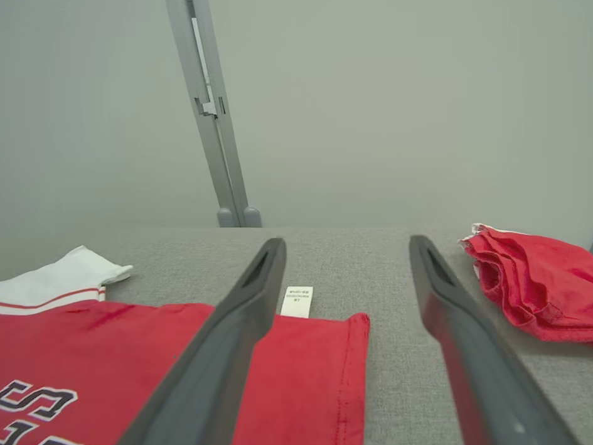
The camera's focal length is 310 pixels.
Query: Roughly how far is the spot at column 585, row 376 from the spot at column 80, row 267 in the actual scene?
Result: Roughly 522 mm in a straight line.
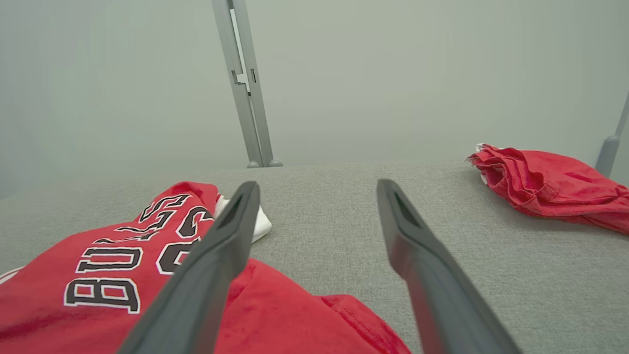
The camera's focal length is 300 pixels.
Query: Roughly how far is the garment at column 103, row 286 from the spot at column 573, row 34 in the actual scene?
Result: Roughly 1019 mm in a straight line.
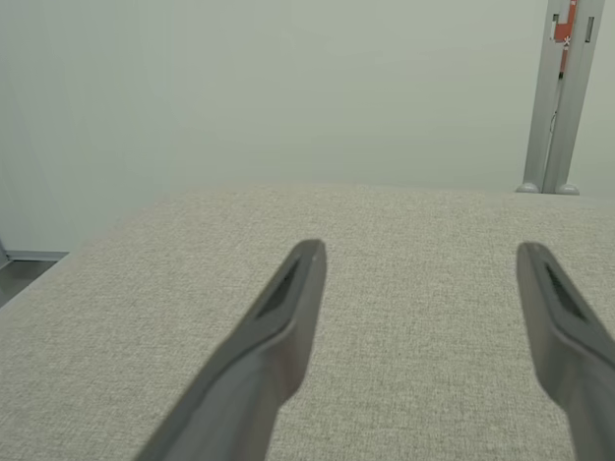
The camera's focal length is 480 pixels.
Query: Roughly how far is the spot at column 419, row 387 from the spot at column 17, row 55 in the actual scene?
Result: Roughly 842 mm in a straight line.
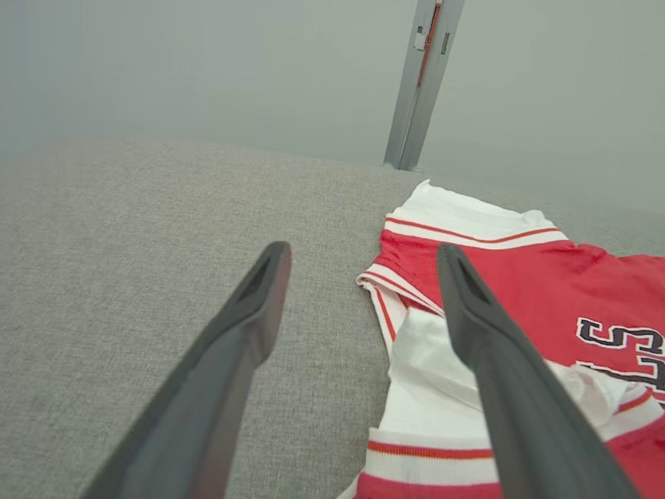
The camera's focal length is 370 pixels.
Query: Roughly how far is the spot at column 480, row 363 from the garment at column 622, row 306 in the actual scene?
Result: Roughly 274 mm in a straight line.
